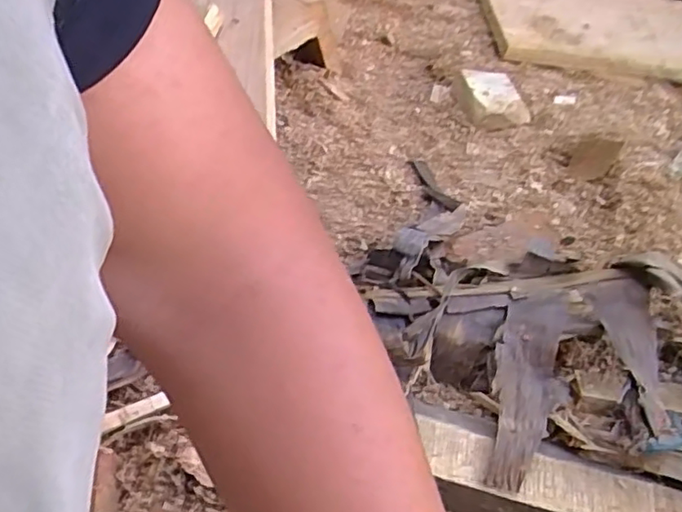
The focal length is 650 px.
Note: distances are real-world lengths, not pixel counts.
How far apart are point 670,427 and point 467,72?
0.411 meters

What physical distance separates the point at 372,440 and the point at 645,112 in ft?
2.207

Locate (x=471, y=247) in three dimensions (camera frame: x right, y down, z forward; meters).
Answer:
(0.116, -0.008, 0.578)

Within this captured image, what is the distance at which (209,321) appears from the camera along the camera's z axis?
20.5 cm

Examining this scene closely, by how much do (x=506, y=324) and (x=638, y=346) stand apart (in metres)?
0.100

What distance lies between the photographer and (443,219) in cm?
58.2

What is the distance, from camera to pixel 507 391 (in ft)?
1.557

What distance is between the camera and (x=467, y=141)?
2.230 feet

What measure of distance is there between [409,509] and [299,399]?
0.183ft

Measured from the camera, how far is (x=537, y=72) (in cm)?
75.0

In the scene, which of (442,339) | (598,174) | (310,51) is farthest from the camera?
(310,51)

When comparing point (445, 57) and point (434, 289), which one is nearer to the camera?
point (434, 289)

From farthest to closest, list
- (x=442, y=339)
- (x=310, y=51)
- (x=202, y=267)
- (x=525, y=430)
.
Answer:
(x=310, y=51) > (x=442, y=339) > (x=525, y=430) > (x=202, y=267)

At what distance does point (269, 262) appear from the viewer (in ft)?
0.659

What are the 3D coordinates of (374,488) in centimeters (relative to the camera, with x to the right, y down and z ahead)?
(1.1, 7.6, 21.1)

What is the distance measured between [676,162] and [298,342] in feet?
2.055

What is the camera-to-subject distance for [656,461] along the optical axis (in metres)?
0.461

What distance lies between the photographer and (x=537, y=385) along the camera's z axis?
1.577 ft

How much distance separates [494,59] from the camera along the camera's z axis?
0.752 m

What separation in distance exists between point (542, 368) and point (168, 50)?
0.399 m

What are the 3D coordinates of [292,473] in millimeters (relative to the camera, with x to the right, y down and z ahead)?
(-16, 70, 207)

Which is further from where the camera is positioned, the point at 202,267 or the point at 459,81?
the point at 459,81

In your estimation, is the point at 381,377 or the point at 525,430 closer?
the point at 381,377
